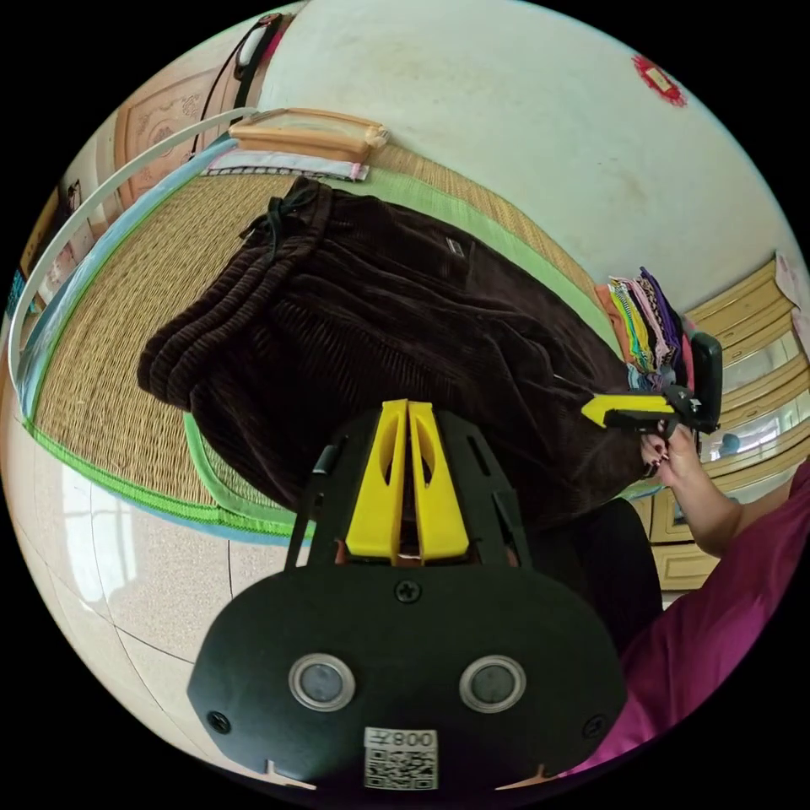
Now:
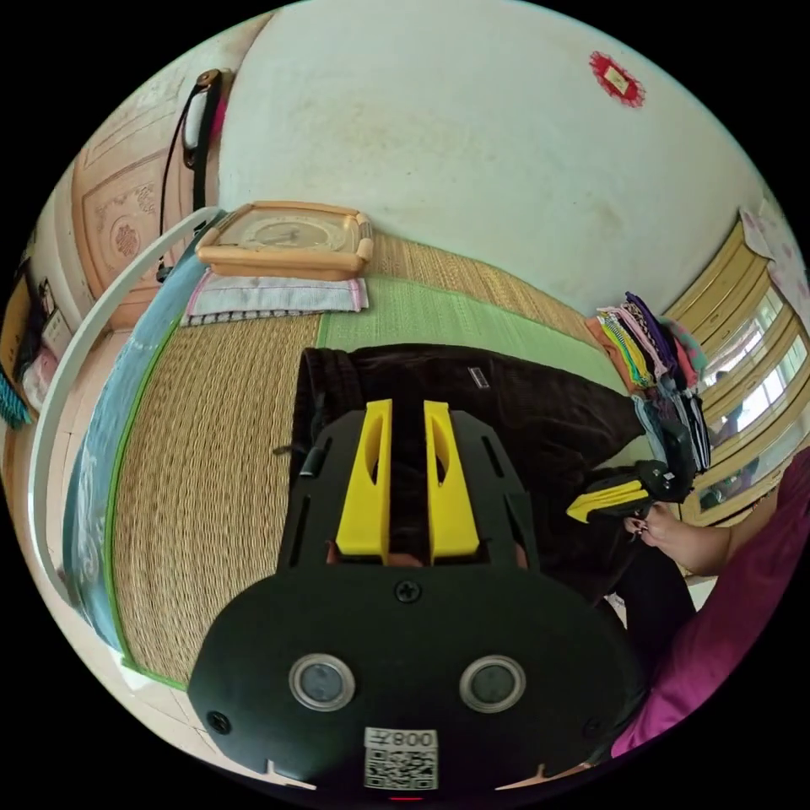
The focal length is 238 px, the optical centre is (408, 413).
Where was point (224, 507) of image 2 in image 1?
[175, 276]
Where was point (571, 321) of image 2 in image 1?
[579, 277]
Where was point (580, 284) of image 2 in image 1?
[595, 248]
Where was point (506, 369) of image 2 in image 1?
[488, 257]
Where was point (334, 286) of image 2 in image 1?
[339, 162]
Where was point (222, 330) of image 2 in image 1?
[233, 178]
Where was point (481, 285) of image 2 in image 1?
[487, 206]
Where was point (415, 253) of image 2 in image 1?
[428, 167]
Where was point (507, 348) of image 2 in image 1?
[496, 249]
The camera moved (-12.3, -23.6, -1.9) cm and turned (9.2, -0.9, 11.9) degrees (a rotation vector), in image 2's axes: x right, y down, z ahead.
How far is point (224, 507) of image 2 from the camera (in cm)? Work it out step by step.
Same point in image 1: (175, 276)
Lens distortion: too large to triangulate
Depth by eye ≈ 27.1 cm
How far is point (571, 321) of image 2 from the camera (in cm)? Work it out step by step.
Same point in image 1: (579, 277)
Lens distortion: too large to triangulate
Depth by eye ≈ 104.8 cm
